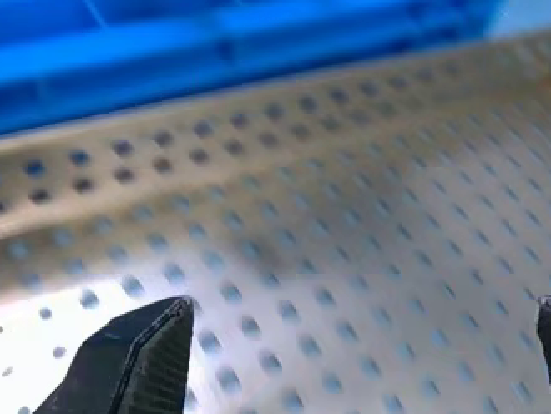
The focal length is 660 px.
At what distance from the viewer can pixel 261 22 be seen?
232 millimetres

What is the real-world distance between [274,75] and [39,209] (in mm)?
101

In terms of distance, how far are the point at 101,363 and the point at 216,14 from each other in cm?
17.4

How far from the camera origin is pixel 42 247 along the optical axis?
0.704ft

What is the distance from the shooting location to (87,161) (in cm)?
22.1

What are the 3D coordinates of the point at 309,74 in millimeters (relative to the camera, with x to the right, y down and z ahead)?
(14, -54, 269)

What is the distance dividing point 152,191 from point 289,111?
61 mm

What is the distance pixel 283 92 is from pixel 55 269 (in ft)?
0.336

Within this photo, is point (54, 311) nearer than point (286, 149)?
Yes

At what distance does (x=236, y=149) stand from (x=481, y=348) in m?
0.116

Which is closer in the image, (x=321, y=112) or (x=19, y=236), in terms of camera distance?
(x=19, y=236)

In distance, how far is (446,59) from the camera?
283 mm

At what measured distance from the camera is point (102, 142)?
219 mm

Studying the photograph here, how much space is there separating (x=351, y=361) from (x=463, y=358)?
4.0 centimetres

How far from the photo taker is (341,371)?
0.207 metres

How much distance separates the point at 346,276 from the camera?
232 millimetres

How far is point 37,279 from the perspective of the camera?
207 millimetres

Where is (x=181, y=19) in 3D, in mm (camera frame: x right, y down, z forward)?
(-32, -63, 223)

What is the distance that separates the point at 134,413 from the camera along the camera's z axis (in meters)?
0.073

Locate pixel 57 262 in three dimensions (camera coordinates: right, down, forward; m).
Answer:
(-0.071, 0.018, 0.212)
